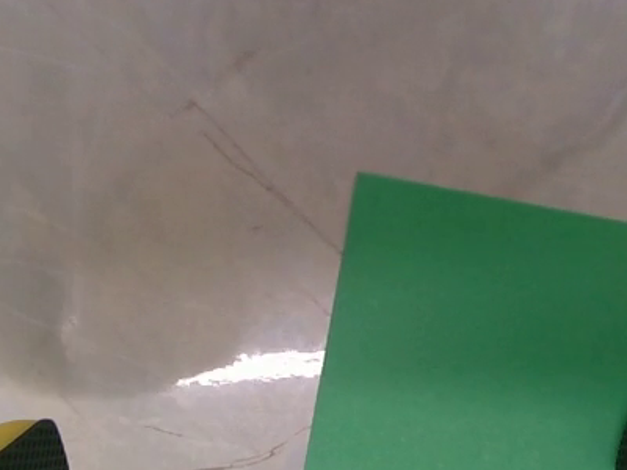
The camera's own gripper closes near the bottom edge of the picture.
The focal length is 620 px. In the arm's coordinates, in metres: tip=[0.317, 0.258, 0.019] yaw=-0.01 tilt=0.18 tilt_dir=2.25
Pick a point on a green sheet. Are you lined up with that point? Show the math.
Green sheet: pixel (543, 373)
Spot straight below the gripper: (345, 422)
Gap right in the image ≈ 0.030 m
Gap up in the image ≈ 0.010 m
Image right, in the arm's axes = (cos(yaw), sin(yaw)) = (cos(-0.01), sin(-0.01)) = (1.000, -0.010)
Image up, in the arm's axes = (-sin(yaw), cos(yaw)) = (0.010, 1.000)
Move = gap right × image right + gap up × image up = 0.030 × (1.000, -0.010) + 0.010 × (0.010, 1.000) = (0.030, 0.010) m
New position = tip + move = (0.317, 0.258) + (0.030, 0.010) = (0.347, 0.268) m
Length of the move = √(0.030² + 0.010²) = 0.032 m
Lined up (within 0.02 m)? 0.032 ≥ 0.02, so no
